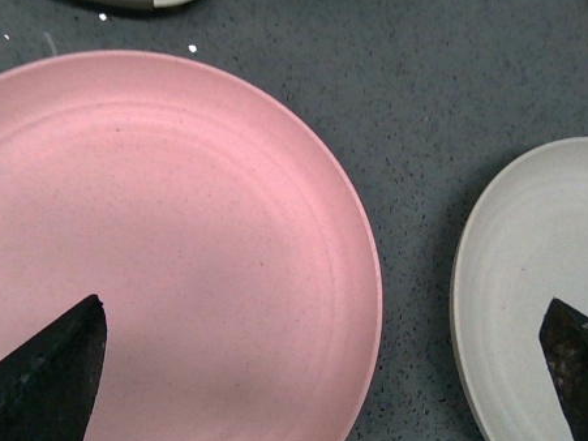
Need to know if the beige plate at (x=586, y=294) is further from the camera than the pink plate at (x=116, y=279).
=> yep
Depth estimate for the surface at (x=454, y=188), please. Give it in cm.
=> 29.9 centimeters
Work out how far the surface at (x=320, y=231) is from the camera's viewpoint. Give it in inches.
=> 10.3 inches
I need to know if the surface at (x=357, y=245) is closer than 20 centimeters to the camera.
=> nope
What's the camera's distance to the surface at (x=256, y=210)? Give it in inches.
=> 10.5 inches
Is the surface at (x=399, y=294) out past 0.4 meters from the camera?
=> nope
